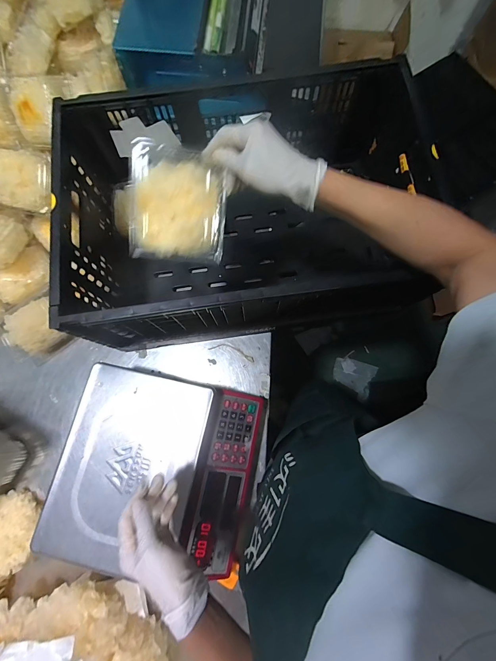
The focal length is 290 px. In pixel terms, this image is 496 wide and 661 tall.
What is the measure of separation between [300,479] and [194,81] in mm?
786

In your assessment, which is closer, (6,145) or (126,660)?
(126,660)

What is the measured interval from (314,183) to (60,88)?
1.746 feet

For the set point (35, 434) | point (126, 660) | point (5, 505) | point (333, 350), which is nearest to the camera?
point (126, 660)

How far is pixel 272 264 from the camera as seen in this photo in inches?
25.45

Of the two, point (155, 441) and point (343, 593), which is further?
point (155, 441)

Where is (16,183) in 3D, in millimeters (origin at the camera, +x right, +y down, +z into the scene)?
(-436, -276, 540)

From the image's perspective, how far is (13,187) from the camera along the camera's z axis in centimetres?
54.3

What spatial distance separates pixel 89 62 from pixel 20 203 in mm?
312

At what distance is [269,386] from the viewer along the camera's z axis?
0.586m

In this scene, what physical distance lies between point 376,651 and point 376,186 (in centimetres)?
38.6

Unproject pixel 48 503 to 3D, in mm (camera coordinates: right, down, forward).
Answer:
(-307, 267, 442)

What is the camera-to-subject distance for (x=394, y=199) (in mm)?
312

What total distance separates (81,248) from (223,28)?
0.538 metres

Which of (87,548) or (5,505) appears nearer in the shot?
(87,548)

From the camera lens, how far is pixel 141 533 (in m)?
0.327

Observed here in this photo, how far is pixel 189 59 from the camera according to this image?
594 mm

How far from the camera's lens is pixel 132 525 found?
0.338 metres

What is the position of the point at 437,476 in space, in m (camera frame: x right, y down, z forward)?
(0.131, 0.101, 0.199)

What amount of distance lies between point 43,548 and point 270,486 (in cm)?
36.5

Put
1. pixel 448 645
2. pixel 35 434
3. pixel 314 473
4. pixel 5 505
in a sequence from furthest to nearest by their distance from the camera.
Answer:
pixel 35 434
pixel 5 505
pixel 314 473
pixel 448 645

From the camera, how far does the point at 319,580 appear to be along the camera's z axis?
0.229 meters

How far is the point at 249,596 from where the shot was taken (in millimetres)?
303
